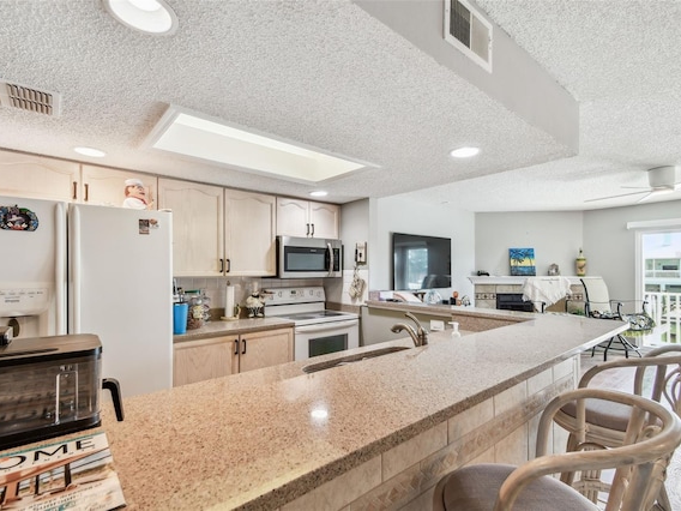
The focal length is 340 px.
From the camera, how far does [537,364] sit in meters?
1.24

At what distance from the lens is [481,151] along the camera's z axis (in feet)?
6.60

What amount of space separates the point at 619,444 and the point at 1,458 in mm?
1882

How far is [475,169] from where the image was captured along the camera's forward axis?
2406 millimetres

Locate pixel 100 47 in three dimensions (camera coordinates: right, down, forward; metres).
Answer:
(-0.77, -0.67, 1.08)

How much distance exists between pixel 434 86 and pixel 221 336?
7.27ft

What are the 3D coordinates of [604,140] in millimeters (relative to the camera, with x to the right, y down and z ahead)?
(1923, -834, 2526)

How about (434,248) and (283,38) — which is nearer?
(283,38)

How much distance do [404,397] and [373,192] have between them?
2.46 m

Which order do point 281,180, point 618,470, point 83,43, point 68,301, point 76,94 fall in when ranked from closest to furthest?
point 618,470
point 83,43
point 76,94
point 68,301
point 281,180

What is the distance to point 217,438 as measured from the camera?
0.70 meters

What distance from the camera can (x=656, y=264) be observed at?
5224mm

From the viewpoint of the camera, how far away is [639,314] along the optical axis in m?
4.84

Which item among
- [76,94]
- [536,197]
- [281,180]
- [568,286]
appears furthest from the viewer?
[568,286]

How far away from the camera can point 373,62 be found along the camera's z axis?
1139 millimetres

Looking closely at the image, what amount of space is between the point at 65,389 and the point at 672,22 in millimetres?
2202

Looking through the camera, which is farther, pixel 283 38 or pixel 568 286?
pixel 568 286

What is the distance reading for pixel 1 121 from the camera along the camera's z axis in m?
1.64

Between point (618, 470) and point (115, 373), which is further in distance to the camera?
point (115, 373)

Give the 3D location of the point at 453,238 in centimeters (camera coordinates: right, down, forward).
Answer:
(176, -27, 536)

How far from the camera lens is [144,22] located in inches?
39.0

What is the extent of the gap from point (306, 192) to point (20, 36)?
2.28 meters

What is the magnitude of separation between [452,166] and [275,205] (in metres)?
1.66
